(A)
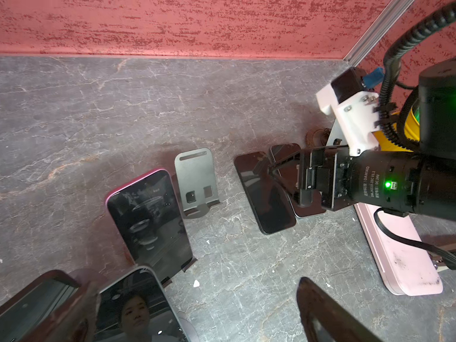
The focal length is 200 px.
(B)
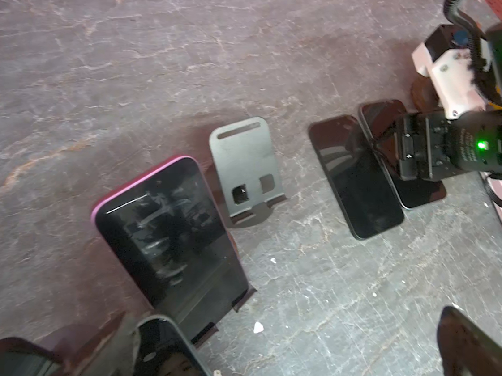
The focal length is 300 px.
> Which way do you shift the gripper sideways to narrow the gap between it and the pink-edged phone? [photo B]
Left
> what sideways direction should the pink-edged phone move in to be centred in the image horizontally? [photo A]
Right
